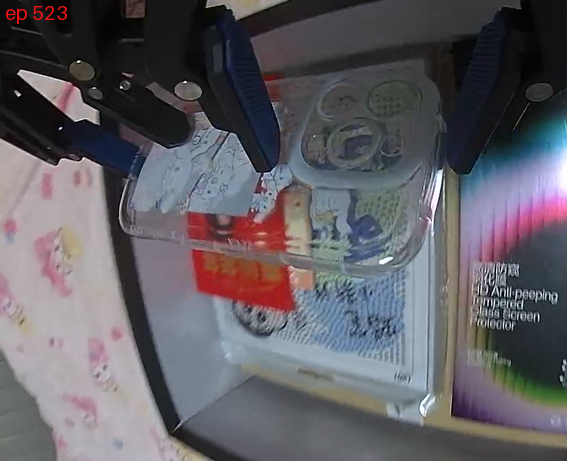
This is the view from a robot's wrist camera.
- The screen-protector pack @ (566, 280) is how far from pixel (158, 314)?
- 23.7 cm
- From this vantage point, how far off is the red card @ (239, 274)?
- 24.0 cm
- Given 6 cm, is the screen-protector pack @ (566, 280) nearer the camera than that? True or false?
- false
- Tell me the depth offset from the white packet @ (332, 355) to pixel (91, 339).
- 21.7 cm
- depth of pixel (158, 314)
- 24.5 cm
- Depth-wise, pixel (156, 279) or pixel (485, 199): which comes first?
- pixel (485, 199)
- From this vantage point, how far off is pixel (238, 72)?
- 8.2 cm
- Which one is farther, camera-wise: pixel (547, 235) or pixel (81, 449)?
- pixel (81, 449)
